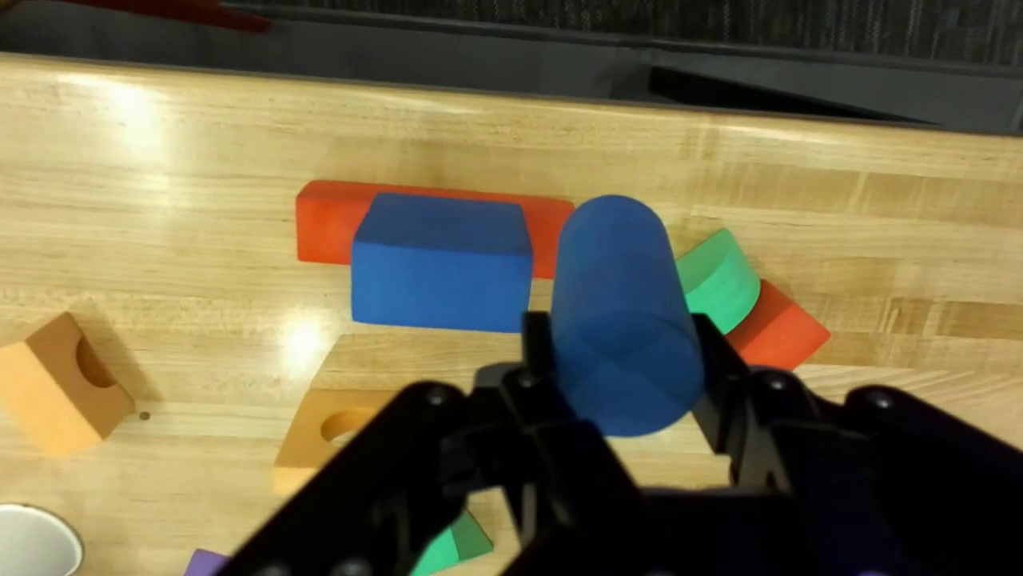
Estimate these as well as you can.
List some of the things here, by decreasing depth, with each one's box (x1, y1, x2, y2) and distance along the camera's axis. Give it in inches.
1. orange arch block: [273, 389, 397, 495]; 14.3 in
2. orange arch block: [726, 280, 830, 370]; 13.4 in
3. orange arch block: [0, 313, 134, 456]; 13.3 in
4. green half-cylinder block: [676, 229, 760, 334]; 12.9 in
5. long red block: [296, 181, 575, 278]; 11.8 in
6. blue rectangular block: [351, 194, 532, 333]; 9.3 in

